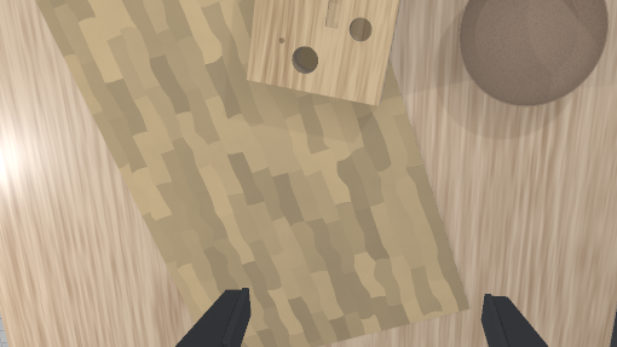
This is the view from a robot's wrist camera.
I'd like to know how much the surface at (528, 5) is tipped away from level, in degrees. 0
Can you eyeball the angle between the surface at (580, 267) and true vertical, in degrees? 90
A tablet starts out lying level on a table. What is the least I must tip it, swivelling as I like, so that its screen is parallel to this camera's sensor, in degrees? 20
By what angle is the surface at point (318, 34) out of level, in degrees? 0
